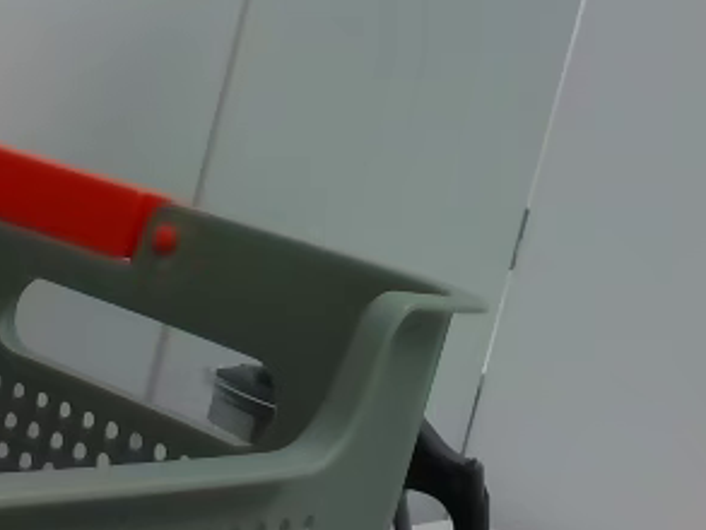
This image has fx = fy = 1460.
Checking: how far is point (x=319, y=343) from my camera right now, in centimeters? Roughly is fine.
42 centimeters
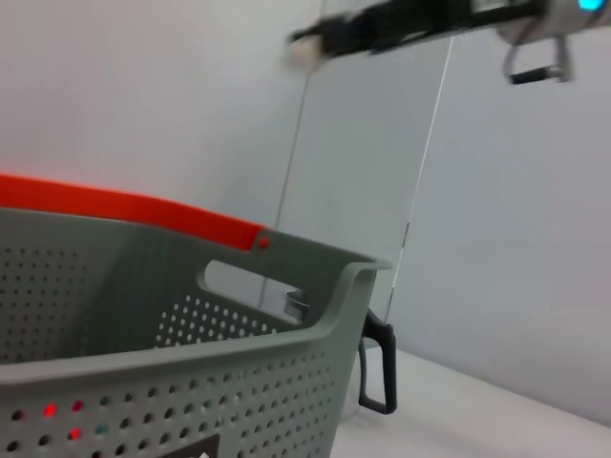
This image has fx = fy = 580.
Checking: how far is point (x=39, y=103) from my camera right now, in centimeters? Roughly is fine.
42 centimeters
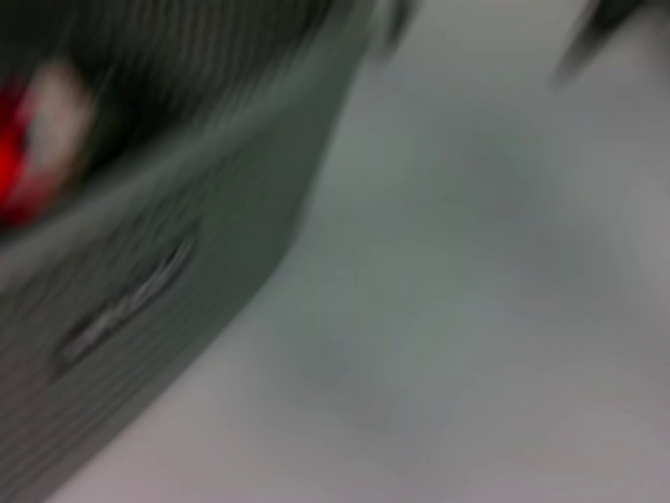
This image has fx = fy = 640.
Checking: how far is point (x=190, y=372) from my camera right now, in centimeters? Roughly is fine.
33 centimeters
